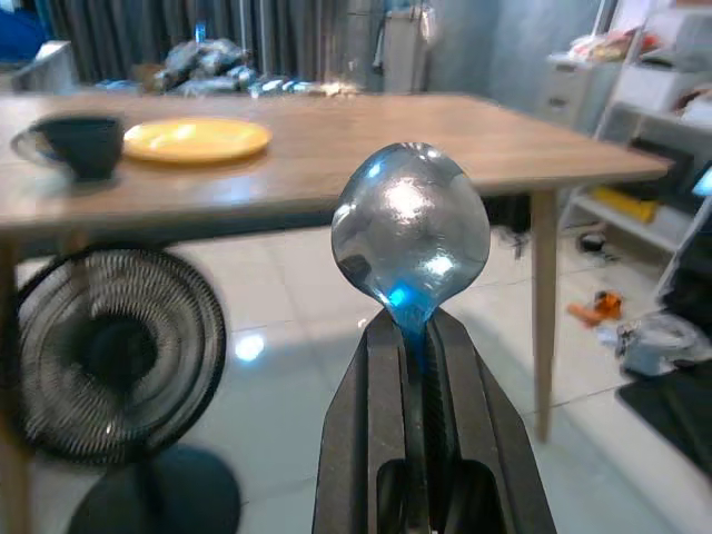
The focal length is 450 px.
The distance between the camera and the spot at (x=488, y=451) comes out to 0.065 m.
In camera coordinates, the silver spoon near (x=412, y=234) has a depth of 0.111 m.
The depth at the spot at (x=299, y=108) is 0.928 m.
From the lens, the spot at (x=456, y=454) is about 0.066 m away.
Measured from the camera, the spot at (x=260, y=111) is 0.876 m away.
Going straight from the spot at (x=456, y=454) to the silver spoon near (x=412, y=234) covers 0.057 m.
